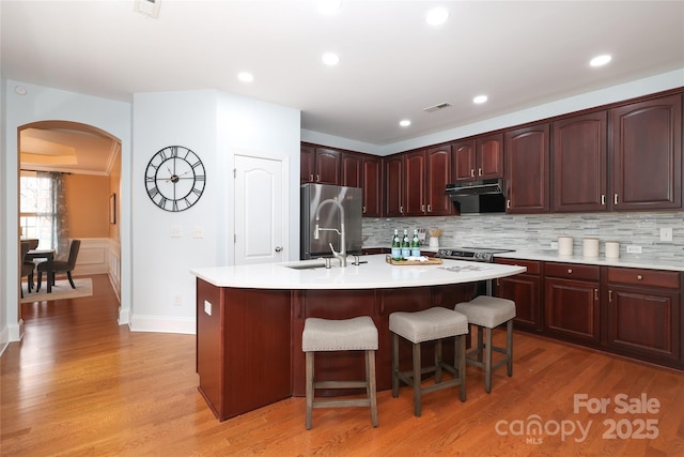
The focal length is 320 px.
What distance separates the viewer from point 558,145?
3.44 m

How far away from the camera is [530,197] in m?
3.67

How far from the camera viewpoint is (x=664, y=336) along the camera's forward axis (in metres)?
2.66

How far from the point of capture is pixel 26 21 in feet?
7.34

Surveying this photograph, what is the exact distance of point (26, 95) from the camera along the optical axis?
10.6ft

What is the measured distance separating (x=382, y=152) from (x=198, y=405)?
480 cm

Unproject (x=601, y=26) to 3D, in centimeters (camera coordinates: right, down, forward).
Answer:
(179, -140, 224)

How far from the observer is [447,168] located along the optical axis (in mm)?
4516

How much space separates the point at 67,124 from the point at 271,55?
2635 mm

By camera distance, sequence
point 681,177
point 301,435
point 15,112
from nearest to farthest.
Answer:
point 301,435, point 681,177, point 15,112

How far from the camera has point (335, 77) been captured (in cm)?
307

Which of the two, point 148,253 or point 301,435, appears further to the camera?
point 148,253

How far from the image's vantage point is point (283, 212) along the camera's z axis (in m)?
3.91

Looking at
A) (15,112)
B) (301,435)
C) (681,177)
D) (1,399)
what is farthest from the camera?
(15,112)

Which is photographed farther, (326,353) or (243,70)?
(243,70)

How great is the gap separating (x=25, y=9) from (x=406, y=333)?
321cm

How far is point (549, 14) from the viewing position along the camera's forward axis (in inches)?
83.7

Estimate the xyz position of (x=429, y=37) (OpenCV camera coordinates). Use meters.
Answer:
(0.65, -1.41, 2.41)

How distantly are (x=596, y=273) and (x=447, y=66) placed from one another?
233cm

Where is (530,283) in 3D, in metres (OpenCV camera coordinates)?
(1.99, 0.57, 3.42)

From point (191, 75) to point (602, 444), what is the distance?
408 centimetres

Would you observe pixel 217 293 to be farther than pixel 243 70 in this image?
No

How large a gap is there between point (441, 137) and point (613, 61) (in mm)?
2263
